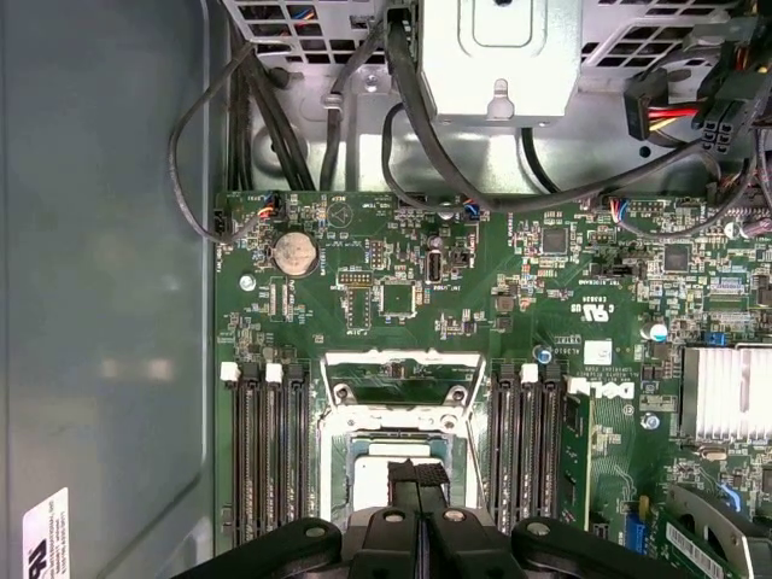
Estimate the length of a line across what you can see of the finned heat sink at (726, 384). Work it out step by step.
Physical size ≈ 4.2 cm
Opposite edges: (726, 348), (726, 438)
Size in the image = 438 - 348 = 90 px
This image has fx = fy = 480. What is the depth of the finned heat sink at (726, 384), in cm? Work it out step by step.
Depth = focal length * physical size / size in the image = 480 * 4.2 / 90 = 22.4 cm
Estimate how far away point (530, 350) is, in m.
0.229
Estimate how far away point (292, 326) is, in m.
0.231
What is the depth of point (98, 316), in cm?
14.4
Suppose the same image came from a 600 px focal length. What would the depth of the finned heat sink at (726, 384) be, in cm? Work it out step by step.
Depth = focal length * physical size / size in the image = 600 * 4.2 / 90 = 28.0 cm
